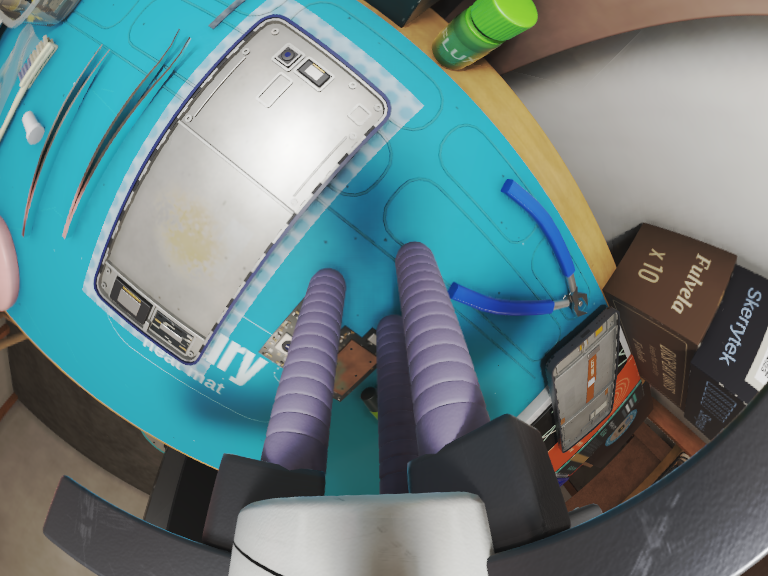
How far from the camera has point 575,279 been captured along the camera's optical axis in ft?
0.57

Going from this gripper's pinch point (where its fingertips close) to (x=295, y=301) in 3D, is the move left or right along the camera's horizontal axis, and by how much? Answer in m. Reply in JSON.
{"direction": "left", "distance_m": 0.040}

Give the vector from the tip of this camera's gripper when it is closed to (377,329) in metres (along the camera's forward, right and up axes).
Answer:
(0.002, 0.000, -0.022)

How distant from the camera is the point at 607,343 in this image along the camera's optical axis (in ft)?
0.62

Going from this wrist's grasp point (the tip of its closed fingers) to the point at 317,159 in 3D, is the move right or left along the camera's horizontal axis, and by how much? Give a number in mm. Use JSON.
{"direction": "left", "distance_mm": 25}

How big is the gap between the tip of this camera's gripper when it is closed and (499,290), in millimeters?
74

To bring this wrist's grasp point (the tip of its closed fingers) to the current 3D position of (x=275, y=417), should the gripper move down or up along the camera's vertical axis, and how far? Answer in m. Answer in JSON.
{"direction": "down", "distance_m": 0.035}

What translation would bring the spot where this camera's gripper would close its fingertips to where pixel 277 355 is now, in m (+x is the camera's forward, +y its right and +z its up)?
(0.005, -0.054, -0.037)

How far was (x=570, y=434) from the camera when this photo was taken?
0.23 metres

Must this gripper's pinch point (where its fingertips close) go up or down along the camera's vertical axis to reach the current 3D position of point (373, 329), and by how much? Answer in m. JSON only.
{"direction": "down", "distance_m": 0.023}

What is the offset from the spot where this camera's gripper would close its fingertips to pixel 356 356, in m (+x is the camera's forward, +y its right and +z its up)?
(0.013, -0.012, -0.038)

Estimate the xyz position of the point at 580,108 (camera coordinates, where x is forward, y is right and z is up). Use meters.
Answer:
(0.146, 0.139, 0.127)

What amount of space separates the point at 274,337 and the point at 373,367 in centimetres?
5.7

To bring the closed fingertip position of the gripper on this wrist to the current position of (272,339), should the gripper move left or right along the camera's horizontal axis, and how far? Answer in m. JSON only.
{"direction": "left", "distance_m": 0.054}

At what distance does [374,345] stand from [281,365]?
0.05 m

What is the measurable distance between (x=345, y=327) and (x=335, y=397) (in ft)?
0.16

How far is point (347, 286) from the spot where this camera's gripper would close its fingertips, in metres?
0.01

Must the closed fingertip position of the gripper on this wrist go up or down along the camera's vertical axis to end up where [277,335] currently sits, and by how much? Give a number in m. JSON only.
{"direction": "down", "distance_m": 0.026}

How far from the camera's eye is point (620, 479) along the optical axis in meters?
0.49

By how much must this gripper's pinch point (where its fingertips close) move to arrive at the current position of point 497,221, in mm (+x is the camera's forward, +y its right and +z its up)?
(5, 64, 34)
